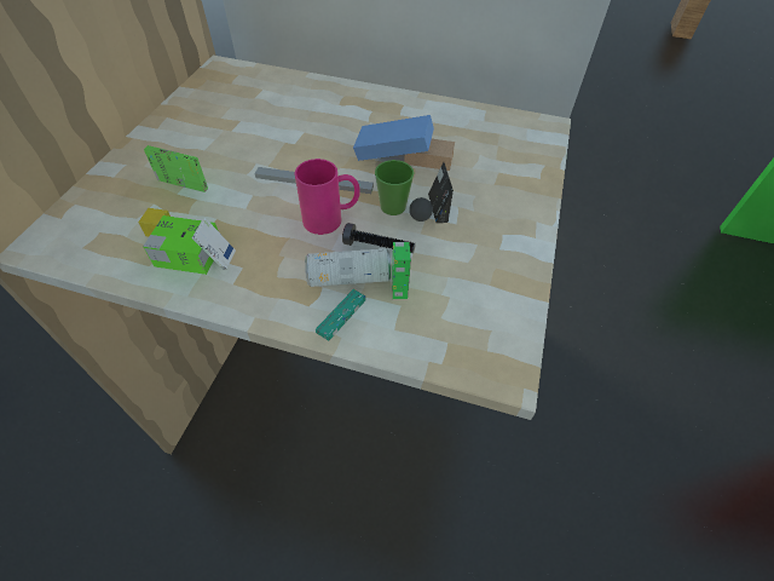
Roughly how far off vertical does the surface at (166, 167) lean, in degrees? 0°.
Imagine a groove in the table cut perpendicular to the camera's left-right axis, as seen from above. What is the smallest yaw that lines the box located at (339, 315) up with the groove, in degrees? 34°.
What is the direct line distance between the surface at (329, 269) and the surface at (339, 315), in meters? 0.074m.
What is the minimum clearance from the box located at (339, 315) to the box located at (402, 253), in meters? 0.043m.
